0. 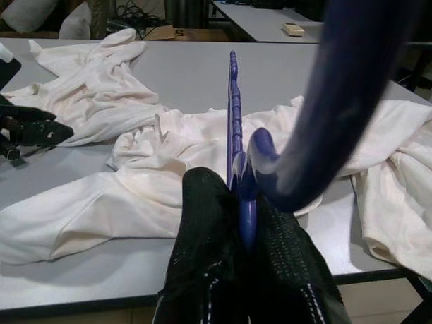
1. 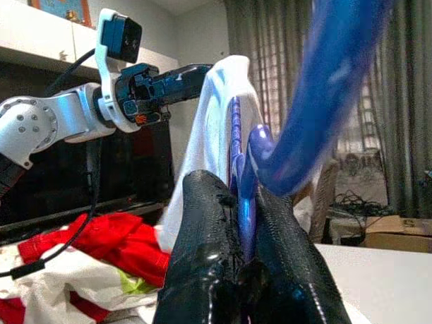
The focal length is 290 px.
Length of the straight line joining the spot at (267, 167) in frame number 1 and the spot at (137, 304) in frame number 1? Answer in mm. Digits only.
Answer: 508
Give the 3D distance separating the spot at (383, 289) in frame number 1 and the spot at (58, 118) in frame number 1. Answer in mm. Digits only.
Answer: 588
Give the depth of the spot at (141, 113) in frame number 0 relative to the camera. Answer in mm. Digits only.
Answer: 361
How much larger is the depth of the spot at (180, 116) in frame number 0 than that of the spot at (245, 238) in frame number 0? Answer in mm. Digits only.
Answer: 301
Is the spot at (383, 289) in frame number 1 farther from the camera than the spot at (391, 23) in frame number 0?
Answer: yes
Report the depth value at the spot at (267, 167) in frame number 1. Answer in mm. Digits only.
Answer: 63
